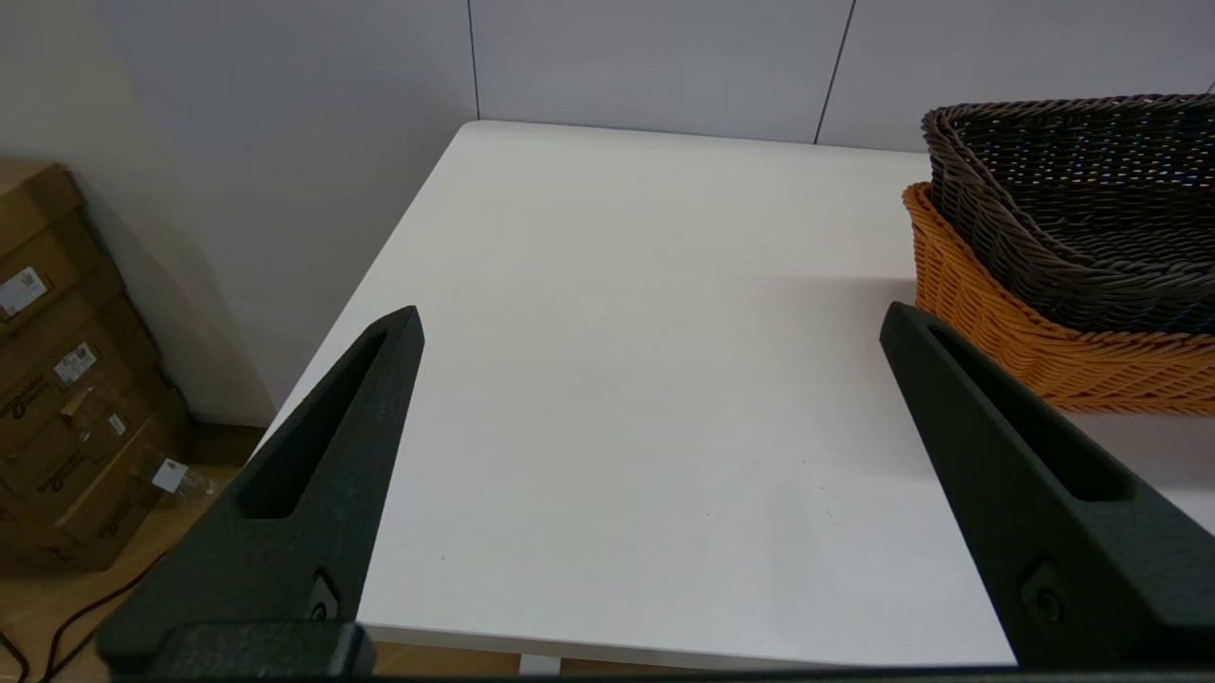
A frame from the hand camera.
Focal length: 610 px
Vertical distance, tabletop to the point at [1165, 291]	12.2 centimeters
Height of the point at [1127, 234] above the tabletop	5.4 centimeters
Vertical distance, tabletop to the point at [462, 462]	0.0 centimeters
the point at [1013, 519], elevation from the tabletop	21.5 centimeters
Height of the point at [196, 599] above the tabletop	22.2 centimeters
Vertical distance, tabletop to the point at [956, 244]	9.4 centimeters
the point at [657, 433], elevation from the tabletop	0.0 centimeters
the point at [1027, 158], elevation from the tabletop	10.5 centimeters
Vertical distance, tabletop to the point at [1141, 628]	22.5 centimeters
